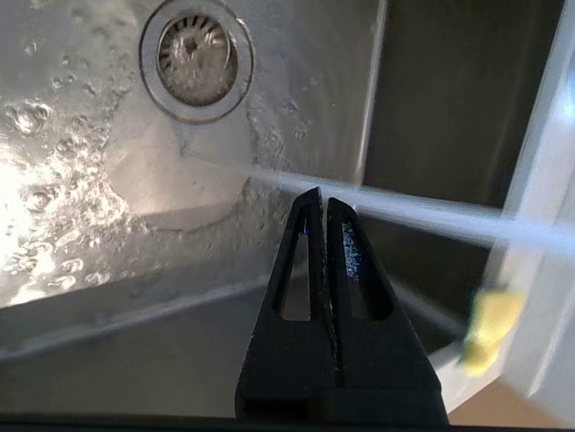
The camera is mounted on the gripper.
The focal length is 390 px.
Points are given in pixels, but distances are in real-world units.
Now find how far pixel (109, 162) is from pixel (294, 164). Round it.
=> about 22 cm
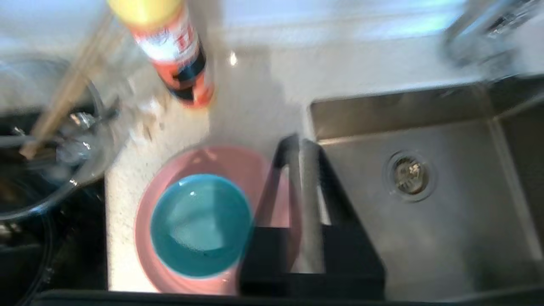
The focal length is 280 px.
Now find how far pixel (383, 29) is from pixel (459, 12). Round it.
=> about 12 cm
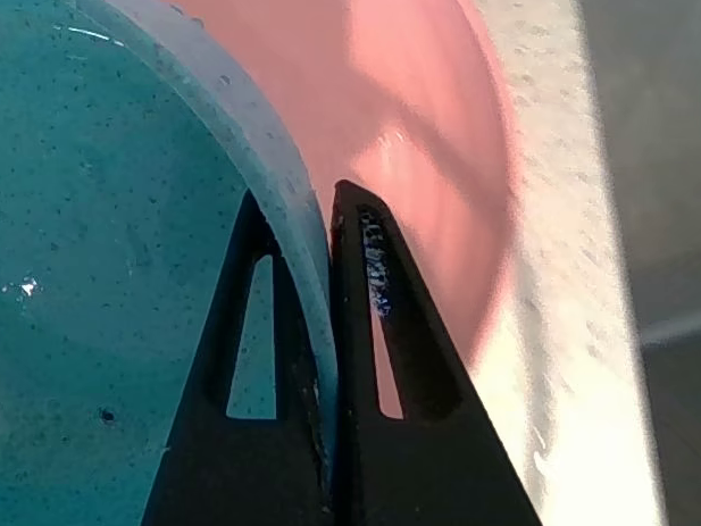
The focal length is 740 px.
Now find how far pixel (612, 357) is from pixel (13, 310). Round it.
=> about 19 cm
